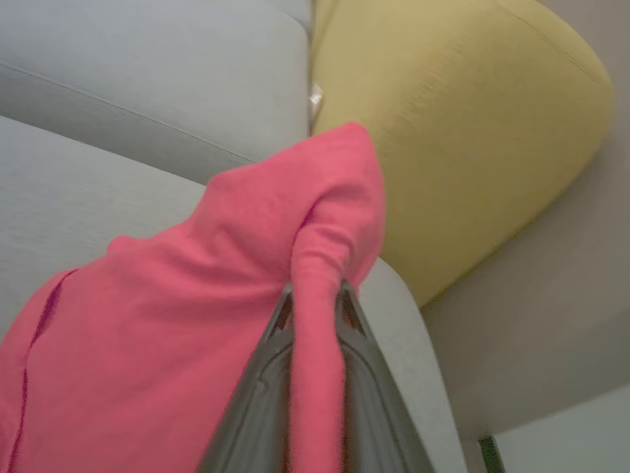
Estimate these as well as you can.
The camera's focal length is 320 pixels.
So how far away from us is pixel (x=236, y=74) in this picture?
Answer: I'd estimate 67.8 cm.
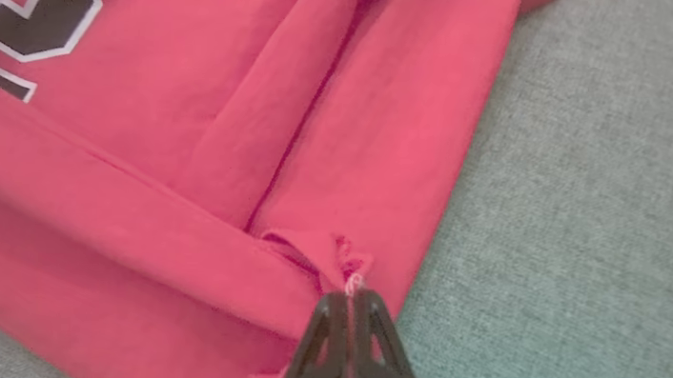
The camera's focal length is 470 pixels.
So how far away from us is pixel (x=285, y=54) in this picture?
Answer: I'd estimate 15.0 cm.
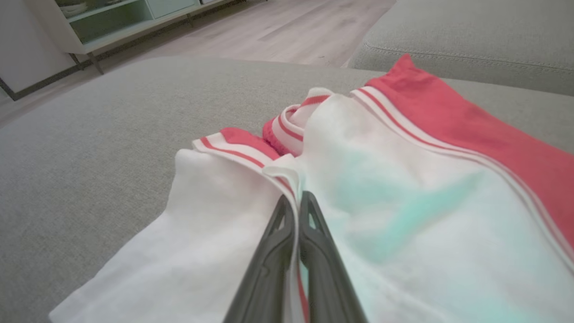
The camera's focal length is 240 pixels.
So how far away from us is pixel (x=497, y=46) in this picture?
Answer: I'd estimate 35.3 cm.
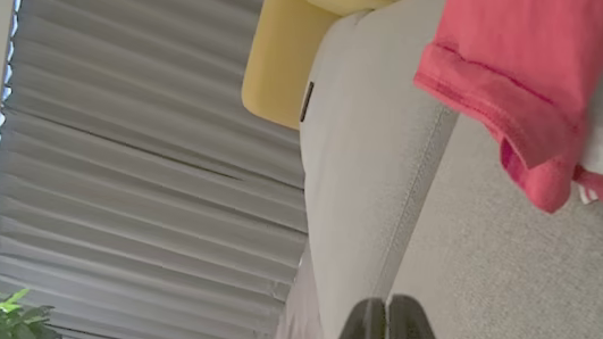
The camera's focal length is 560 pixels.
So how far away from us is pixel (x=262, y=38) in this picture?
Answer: I'd estimate 295.2 cm.
